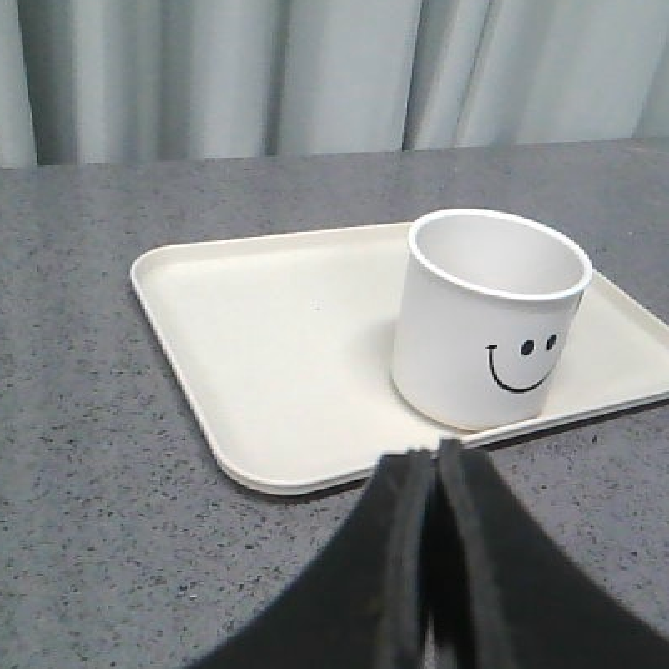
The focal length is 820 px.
Q: Tell me how long the white mug located at column 487, row 372 is, end to end. Give it in centimeters.
A: Best guess, 11.8cm.
Q: Work out which of the plate located at column 272, row 326 and the white mug located at column 487, row 372 is closer to the camera.
A: The white mug is in front.
Q: Looking at the picture, what's the actual width of the white mug located at column 487, row 372? Give it in centimeters.
A: Something like 8.1cm.
